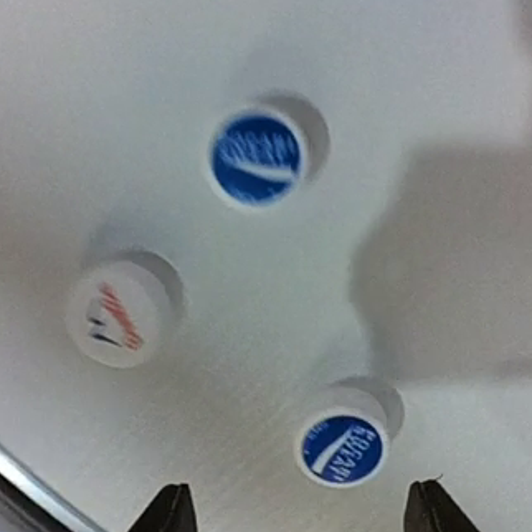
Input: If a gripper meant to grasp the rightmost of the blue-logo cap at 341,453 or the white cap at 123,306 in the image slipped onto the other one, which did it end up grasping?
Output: The white cap.
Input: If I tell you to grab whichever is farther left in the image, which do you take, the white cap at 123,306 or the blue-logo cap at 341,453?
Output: The white cap.
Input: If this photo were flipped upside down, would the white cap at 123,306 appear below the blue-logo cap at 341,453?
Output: Yes.
